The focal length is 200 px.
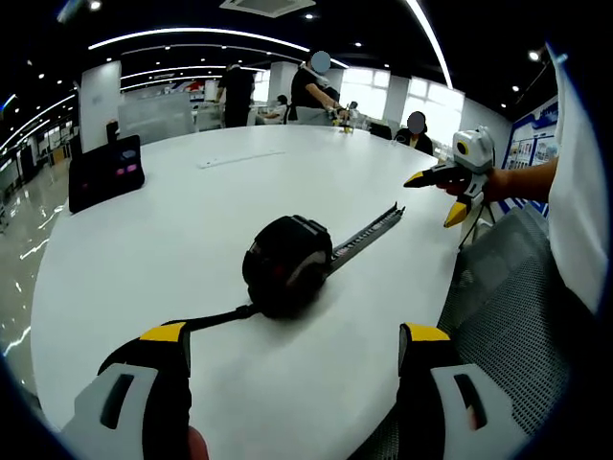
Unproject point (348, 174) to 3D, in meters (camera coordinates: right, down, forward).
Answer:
(0.131, -0.161, 0.542)

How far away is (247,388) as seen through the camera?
0.405 ft

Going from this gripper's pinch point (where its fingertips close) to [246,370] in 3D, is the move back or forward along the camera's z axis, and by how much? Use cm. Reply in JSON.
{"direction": "forward", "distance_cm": 2.1}

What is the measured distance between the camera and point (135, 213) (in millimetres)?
283

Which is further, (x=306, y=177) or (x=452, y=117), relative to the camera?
(x=452, y=117)

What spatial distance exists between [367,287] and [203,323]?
0.607 feet

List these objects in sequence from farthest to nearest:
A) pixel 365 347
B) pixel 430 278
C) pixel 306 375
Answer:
pixel 430 278
pixel 365 347
pixel 306 375

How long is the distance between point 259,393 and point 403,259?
26.2 cm

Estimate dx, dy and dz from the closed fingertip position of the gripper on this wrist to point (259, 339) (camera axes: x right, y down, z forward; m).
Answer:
(-0.042, 0.039, 0.047)

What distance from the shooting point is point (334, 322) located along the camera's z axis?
18.7 cm

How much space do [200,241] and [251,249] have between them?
0.134 meters

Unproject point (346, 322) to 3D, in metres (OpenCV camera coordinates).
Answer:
(0.046, 0.091, 0.188)

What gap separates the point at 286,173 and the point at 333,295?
35.1 centimetres

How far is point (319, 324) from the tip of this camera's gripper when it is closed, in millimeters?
76

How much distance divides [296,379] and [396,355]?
101 millimetres

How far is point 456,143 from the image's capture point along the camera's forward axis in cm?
25.3

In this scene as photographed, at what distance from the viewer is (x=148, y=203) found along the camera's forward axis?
31.3 centimetres

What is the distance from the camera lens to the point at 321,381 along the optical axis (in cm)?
13.6

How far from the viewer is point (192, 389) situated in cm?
11.0

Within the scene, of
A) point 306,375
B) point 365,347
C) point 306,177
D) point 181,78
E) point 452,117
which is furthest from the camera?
point 181,78

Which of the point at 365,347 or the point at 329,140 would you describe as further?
the point at 329,140

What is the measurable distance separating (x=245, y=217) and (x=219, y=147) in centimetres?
49.0

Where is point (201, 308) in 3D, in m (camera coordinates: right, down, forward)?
(-0.101, 0.076, 0.177)

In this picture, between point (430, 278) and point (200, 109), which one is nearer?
point (430, 278)

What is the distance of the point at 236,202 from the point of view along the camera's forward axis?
0.346 meters

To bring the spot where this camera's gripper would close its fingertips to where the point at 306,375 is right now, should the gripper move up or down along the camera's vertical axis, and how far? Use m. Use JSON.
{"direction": "down", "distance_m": 0.062}

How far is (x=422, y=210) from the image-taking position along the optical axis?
438 millimetres
